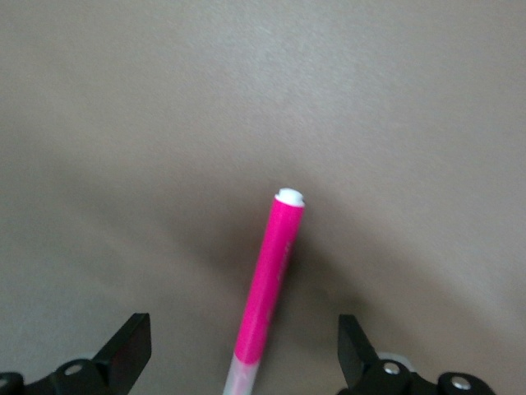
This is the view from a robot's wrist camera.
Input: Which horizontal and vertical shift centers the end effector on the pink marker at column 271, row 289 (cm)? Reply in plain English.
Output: 1.3 centimeters to the right and 1.6 centimeters up in the gripper frame.
